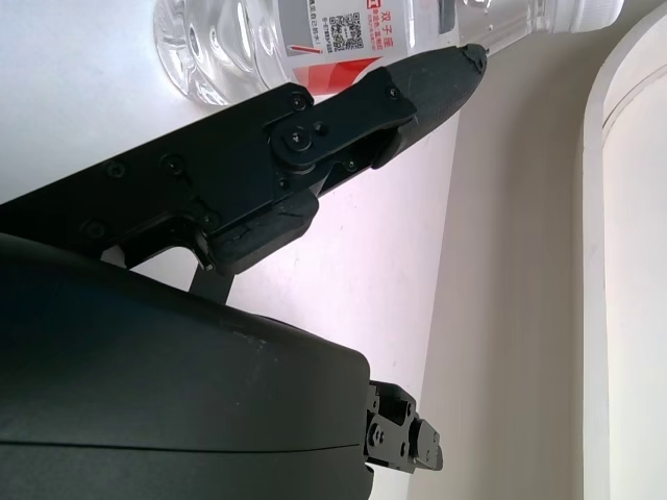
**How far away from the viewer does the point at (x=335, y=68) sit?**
18.1 cm

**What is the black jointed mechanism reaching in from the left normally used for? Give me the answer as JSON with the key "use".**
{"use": "gripping and holding objects"}

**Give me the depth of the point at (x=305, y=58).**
18.2 cm

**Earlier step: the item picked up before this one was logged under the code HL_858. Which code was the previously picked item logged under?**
The previously picked item was logged under the code HL_858.

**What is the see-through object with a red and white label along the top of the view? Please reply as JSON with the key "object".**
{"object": "plastic bottle"}

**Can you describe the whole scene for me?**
A black robotic gripper with jointed fingers reaches in from the left over a pale, smooth surface. A clear plastic bottle with a printed label lies across the top of the view. On the right there is a plain light wall-like area and a white curved frame.

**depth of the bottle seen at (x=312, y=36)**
17.5 cm

